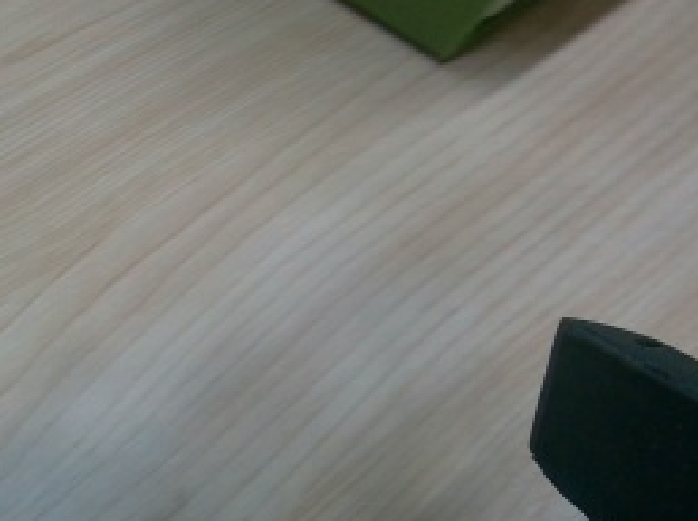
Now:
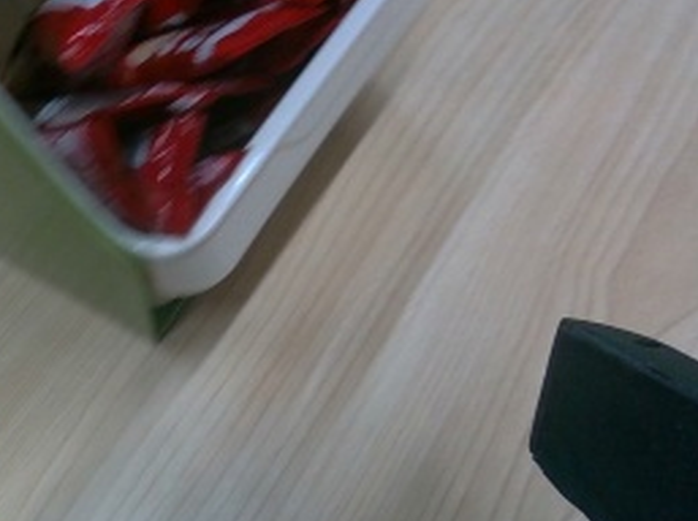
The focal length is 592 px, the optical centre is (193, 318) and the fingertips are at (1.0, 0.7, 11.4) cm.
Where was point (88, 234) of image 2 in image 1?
out of view
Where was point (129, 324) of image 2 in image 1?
[408, 39]
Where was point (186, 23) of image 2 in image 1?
out of view
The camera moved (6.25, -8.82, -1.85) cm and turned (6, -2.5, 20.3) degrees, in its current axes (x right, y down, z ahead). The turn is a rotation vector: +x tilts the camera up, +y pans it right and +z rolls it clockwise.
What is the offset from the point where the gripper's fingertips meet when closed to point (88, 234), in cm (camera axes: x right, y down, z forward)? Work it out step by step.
Same point in image 1: out of view, so can't triangulate
Estimated depth ≈ 13.7 cm
Right of the camera = (x - centre x) × depth / focal length = (88 - 193) × 13.7 / 592 = -2.4 cm
Down from the camera = (y - centre y) × depth / focal length = (234 - 318) × 13.7 / 592 = -1.9 cm
From the fingertips = (right, down, depth) - fingertips = (-2.4, -1.9, 13.7) - (1.0, 0.7, 11.4) = (-3.4, -2.6, 2.3) cm
Between the fingers? no
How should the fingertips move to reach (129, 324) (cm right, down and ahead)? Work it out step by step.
Same point in image 1: (408, 39)
Lens distortion: small
With the camera's turn undone = (408, 39) rotated by (-6, 2.5, -20.3) degrees = (330, 49)
Shift in y = 49 - 324 = -275 px
Pixels from centre = 49 - 318 = -269 px
Depth = (focal length × move down - pixels from centre × move ahead) / shift = (592 × (-8.82) - (-269) × (-1.85)) / (-275) = (-5221.44 - 497.65) / (-275) = -5719.09 / (-275) = 20.8 cm
Right of the camera = (x - centre x) × depth / focal length = (129 - 193) × 20.8 / 592 = -2.2 cm
Down from the camera = (y - centre y) × depth / focal length = (324 - 318) × 20.8 / 592 = 0.2 cm
From the fingertips = (right, down, depth) - fingertips = (-2.2, 0.2, 20.8) - (1.0, 0.7, 11.4) = (-3.2, -0.5, 9.4) cm
Between the fingers? no
